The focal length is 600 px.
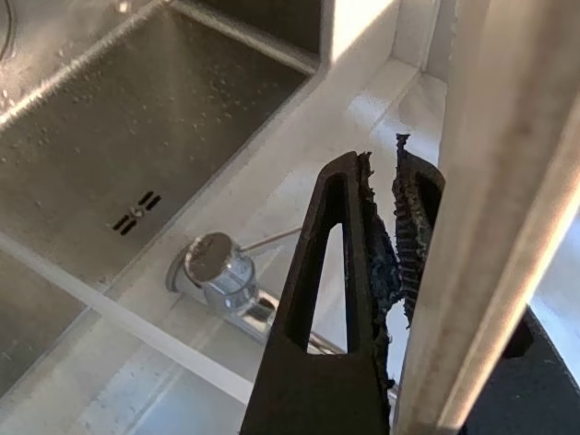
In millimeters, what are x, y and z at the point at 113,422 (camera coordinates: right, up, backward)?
(-154, -180, -538)

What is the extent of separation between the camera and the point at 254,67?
0.642 meters

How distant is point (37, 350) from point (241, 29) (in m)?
0.386

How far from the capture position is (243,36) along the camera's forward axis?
0.657 m

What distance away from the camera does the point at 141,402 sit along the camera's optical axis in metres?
0.550

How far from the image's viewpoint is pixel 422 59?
0.773 m

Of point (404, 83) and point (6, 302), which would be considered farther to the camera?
point (404, 83)

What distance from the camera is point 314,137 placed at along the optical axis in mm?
694

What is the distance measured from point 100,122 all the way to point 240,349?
0.852 feet

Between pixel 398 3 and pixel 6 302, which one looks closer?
pixel 6 302

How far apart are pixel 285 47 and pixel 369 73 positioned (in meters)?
0.150

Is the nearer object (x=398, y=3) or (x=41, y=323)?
(x=41, y=323)

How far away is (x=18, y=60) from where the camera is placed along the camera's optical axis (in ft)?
1.833

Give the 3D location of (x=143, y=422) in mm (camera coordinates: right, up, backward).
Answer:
(-130, -182, -545)

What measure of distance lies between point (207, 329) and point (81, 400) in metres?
0.124

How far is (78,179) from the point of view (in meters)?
0.557

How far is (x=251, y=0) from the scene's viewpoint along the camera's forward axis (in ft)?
2.033
